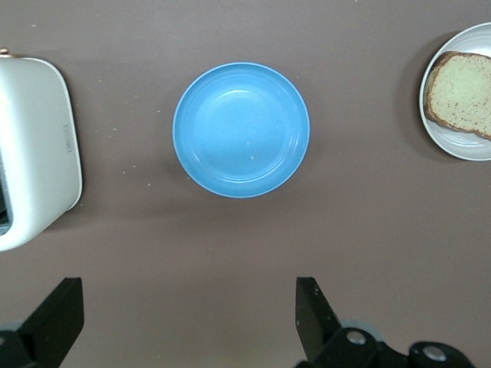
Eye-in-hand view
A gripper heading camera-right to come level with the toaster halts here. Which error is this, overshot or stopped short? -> overshot
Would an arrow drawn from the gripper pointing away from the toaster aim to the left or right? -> right
